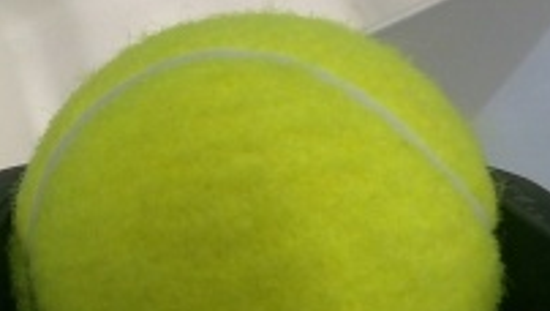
**Any tennis ball in view?**
Yes.

**i need the depth for the surface at column 132, row 85
(Unit: centimetres) Number only.**
7.4

**depth from camera for the surface at column 224, row 53
(Unit: centimetres) Number only.**
7.6

